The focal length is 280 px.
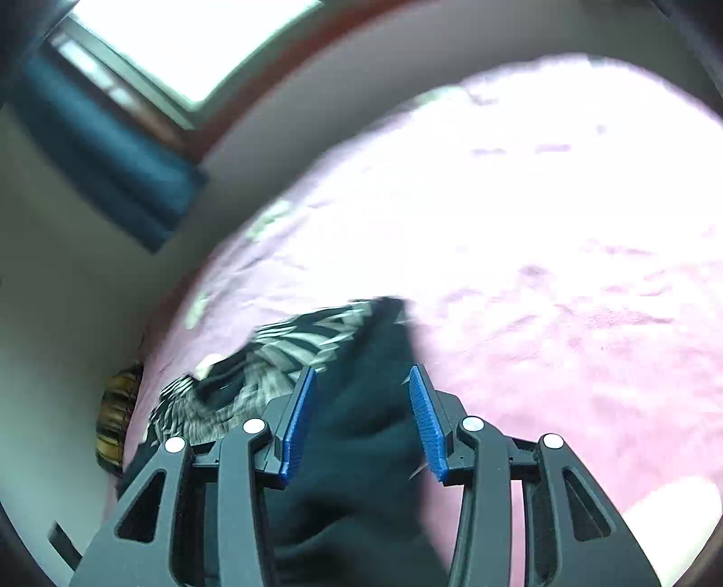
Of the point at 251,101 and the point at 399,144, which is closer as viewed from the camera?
the point at 399,144

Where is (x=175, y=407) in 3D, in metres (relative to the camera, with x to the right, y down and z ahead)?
(-0.264, 0.146, 0.302)

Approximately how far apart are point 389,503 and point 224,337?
0.329 meters

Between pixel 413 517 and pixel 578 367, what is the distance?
12.2cm

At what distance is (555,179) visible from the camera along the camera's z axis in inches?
7.24

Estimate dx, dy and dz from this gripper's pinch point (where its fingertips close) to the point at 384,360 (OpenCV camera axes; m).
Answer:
(0.011, 0.001, 0.049)

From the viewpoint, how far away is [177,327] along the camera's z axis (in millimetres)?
533

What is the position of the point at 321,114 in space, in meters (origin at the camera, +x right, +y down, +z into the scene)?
(-0.094, -0.408, 0.502)

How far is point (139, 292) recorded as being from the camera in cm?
78.0

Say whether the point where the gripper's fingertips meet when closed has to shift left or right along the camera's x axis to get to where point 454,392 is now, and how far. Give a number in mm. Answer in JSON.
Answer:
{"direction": "right", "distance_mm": 52}

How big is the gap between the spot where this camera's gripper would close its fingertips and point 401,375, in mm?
46

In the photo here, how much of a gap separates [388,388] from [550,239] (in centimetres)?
15.3

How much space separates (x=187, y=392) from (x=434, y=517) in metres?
0.337

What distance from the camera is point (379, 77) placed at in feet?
1.466

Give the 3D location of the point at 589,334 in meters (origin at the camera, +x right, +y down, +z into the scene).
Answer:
(0.128, 0.018, 0.121)

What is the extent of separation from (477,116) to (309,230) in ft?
0.897

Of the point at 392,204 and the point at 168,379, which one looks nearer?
the point at 392,204

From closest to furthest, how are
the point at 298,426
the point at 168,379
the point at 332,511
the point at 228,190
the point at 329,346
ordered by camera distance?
the point at 298,426, the point at 332,511, the point at 329,346, the point at 168,379, the point at 228,190

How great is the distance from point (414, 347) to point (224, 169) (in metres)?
0.643

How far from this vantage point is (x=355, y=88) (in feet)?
1.523

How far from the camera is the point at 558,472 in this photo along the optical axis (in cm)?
5.0

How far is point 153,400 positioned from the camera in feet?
1.475

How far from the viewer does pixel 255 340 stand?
0.265 metres

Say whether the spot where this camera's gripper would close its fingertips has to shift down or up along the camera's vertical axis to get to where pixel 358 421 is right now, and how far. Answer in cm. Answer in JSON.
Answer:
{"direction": "down", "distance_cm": 3.3}

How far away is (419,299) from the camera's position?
20.9 centimetres

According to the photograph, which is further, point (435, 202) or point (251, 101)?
point (251, 101)

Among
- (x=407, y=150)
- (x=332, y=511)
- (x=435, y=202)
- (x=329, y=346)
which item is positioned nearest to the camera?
(x=332, y=511)
